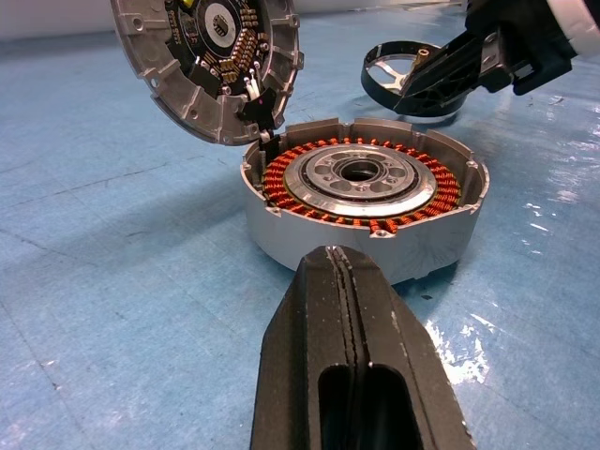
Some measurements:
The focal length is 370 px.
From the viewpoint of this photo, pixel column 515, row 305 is 13.0 cm away.
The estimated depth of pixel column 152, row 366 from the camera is 10.8 cm.
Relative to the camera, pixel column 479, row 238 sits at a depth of 16.2 cm.
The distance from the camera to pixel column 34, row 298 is 12.7 cm.
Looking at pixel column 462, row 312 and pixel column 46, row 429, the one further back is pixel column 462, row 312.
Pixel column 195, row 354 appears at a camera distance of 11.1 cm.
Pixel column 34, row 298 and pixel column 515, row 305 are 16.9 cm apart.
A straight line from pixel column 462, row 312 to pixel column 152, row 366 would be 10.2 cm long.
